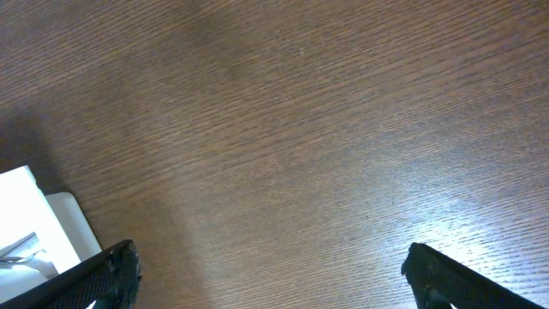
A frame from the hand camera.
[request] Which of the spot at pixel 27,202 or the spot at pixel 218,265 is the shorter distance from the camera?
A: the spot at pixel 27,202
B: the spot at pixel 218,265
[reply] A
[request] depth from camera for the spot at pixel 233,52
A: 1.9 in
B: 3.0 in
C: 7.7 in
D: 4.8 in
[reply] C
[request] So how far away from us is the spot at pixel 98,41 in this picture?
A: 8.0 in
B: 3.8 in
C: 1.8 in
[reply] A
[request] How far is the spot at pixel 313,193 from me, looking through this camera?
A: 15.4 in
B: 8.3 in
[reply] B
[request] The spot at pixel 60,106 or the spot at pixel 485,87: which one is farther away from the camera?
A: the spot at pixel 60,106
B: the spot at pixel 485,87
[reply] A
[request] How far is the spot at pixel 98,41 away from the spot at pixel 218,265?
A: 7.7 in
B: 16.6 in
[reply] A
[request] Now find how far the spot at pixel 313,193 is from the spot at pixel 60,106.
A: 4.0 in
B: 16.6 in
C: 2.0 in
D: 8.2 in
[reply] D
